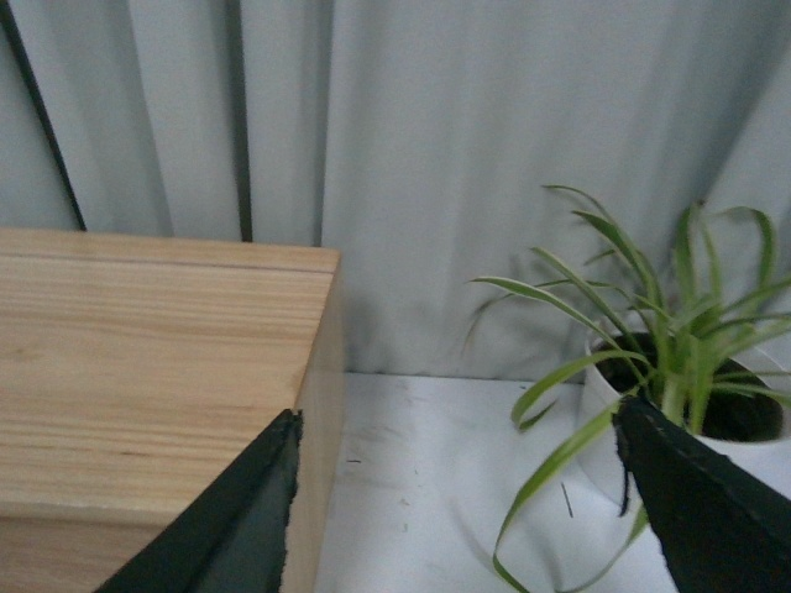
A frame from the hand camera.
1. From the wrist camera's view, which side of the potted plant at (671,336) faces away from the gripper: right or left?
right
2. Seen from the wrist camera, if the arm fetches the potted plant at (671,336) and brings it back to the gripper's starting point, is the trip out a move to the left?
no
